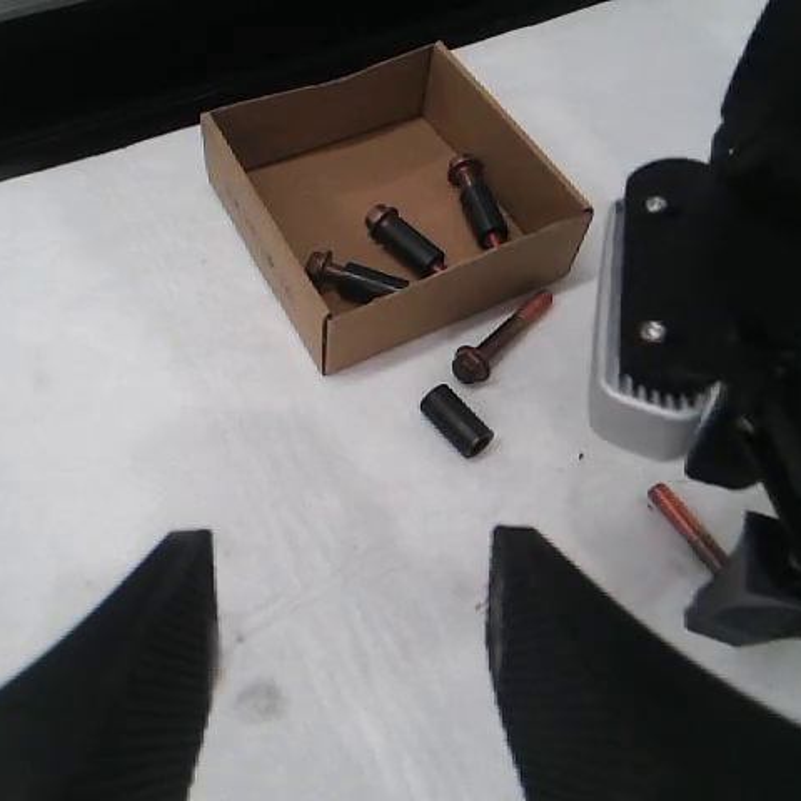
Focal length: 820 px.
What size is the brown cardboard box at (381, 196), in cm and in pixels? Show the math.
True size ≈ 15.6 cm
Opposite edges: (251, 251), (526, 136)
Size in the image = √((526 − 251)² + (251 − 136)²) = 298 px
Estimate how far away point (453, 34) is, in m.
0.584
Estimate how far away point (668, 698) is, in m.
0.074
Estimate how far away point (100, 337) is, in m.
0.417
